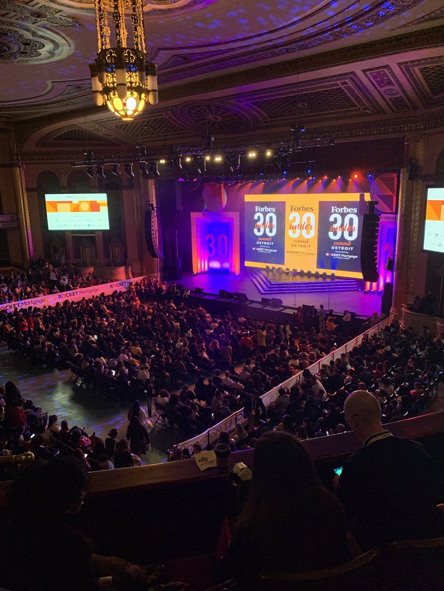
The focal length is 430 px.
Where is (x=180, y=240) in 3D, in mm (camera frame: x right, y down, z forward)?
(-2197, -2925, 22891)

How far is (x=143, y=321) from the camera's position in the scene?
1342 cm

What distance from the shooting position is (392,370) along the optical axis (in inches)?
352

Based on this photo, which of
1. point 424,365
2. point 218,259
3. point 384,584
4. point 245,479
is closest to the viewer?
point 384,584

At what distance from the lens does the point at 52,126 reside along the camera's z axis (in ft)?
59.2

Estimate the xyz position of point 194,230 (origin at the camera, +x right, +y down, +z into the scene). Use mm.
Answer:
(-1455, -3387, 22672)

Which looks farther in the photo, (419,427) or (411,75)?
(411,75)

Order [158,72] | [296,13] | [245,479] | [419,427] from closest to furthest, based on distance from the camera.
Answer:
[245,479], [419,427], [296,13], [158,72]

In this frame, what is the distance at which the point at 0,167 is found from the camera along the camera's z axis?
20.0 meters

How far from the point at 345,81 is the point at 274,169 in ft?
14.1

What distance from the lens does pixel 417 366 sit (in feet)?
28.8

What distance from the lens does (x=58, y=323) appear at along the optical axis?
12.8 meters

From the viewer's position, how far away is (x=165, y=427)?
8.41 meters

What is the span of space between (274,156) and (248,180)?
4.47m

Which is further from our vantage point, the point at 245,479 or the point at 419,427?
the point at 419,427

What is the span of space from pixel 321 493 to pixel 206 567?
0.95 metres

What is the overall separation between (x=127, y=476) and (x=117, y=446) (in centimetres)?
388

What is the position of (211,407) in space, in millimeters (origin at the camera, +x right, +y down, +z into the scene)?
(-186, 1961, 7621)

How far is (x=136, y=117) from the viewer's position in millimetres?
15914

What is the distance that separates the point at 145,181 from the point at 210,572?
66.3 ft

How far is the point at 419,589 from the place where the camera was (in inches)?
60.8

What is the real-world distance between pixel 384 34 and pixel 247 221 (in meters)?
12.5
